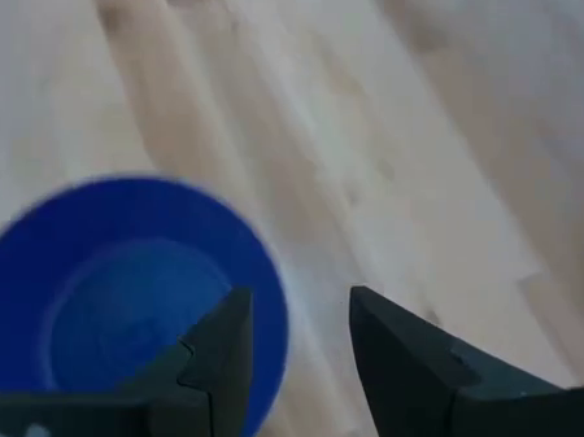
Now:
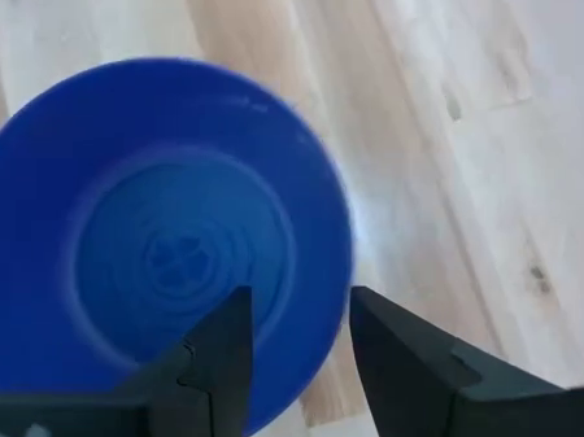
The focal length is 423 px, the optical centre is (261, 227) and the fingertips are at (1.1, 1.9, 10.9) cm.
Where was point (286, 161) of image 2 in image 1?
[230, 247]
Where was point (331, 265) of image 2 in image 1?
[271, 329]
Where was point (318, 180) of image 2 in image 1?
[256, 260]
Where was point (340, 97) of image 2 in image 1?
[267, 195]
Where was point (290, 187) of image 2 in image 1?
[234, 267]
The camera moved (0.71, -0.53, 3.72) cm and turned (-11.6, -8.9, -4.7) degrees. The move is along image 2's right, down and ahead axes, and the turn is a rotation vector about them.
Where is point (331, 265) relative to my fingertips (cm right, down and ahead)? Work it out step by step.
Match in image 1: (271, 329)
Lens distortion: small
With the camera's turn undone = (271, 329) rotated by (11.6, 8.9, 4.7) degrees = (332, 245)
Parallax in y = 245 - 265 = -20 px
Pixels from centre = 245 - 227 = 18 px
Depth = (focal length * move down - pixels from centre * move ahead) / parallax = (423 * (-0.53) - 18 * 3.72) / (-20) = (-224.19 - 66.96) / (-20) = -291.15 / (-20) = 14.6 cm
Right of the camera = (x - centre x) * depth / focal length = (331 - 261) * 14.6 / 423 = 2.4 cm
Down from the camera = (y - centre y) * depth / focal length = (265 - 227) * 14.6 / 423 = 1.3 cm
Offset = (right, down, depth) - fingertips = (2.4, 1.3, 14.6) - (1.1, 1.9, 10.9) = (1.3, -0.6, 3.7) cm
Between the fingers? no
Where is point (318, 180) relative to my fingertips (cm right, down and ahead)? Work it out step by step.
Match in image 1: (256, 260)
Lens distortion: small
With the camera's turn undone = (256, 260) rotated by (11.6, 8.9, 4.7) degrees = (323, 176)
Parallax in x = 323 - 318 = 5 px, too small to triangulate
Depth: about 14.0 cm
Right of the camera = (x - centre x) * depth / focal length = (318 - 261) * 14.0 / 423 = 1.9 cm
Down from the camera = (y - centre y) * depth / focal length = (180 - 227) * 14.0 / 423 = -1.6 cm
Offset = (right, down, depth) - fingertips = (1.9, -1.6, 14.0) - (1.1, 1.9, 10.9) = (0.8, -3.5, 3.1) cm
Between the fingers? no
